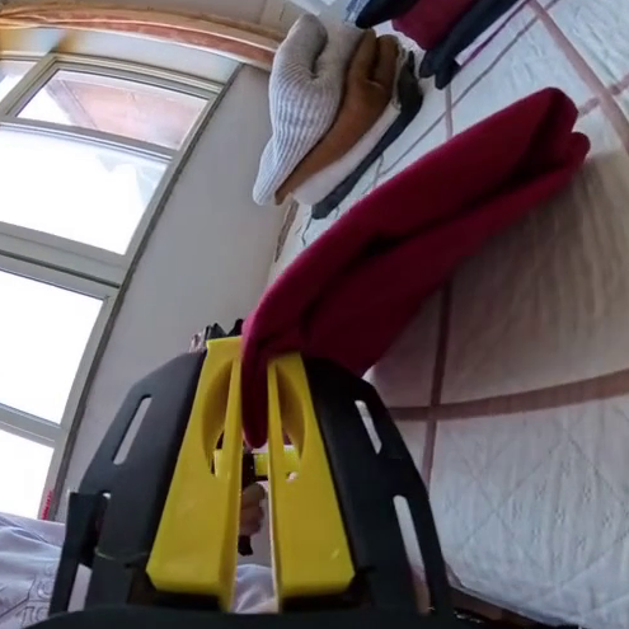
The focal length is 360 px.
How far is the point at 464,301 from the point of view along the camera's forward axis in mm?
282

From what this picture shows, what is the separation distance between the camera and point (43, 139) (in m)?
1.54

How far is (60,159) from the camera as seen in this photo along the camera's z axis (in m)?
1.54

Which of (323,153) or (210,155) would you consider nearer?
(323,153)

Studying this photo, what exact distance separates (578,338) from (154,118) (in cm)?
231.9

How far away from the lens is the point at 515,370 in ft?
0.71

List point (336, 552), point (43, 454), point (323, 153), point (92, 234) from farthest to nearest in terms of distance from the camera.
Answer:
point (92, 234), point (43, 454), point (323, 153), point (336, 552)

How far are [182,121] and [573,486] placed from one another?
7.631 feet

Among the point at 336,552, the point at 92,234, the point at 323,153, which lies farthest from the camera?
the point at 92,234

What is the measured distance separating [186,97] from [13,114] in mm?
1094

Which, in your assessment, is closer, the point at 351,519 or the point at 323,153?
the point at 351,519

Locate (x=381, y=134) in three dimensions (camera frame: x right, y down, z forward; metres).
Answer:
(0.125, -0.322, 0.604)

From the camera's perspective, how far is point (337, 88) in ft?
1.85

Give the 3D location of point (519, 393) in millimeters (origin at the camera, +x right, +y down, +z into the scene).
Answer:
(132, 44, 206)

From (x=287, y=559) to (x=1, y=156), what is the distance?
2397 millimetres

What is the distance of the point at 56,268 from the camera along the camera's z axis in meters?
1.36

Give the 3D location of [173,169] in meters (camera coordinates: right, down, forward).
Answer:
(-0.615, -0.686, 1.505)

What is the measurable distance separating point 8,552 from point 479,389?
0.57m

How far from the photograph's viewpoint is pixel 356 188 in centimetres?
73.2

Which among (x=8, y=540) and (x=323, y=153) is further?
(x=323, y=153)

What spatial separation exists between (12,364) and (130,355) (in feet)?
2.10

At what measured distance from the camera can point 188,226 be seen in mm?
1445

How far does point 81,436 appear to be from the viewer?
107.4cm
